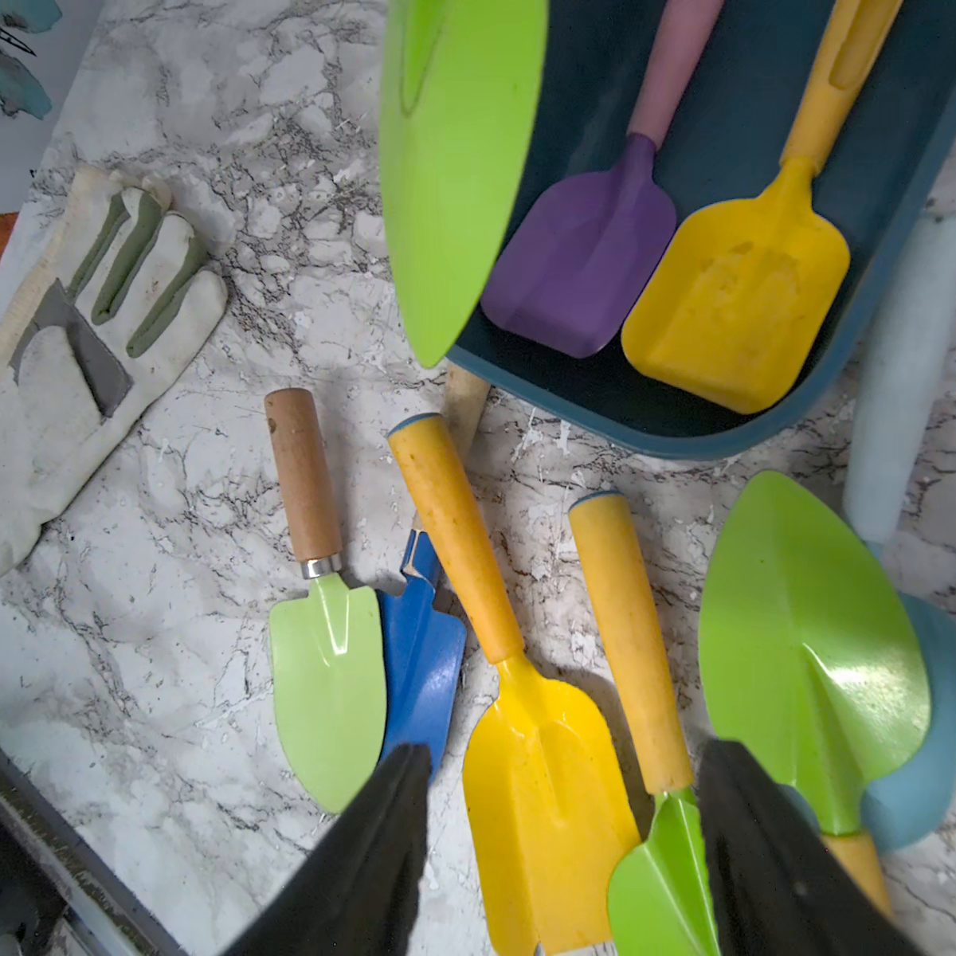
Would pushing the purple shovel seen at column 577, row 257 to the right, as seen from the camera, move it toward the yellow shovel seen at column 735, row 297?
Yes
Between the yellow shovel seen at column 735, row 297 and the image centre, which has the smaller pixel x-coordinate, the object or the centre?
The centre
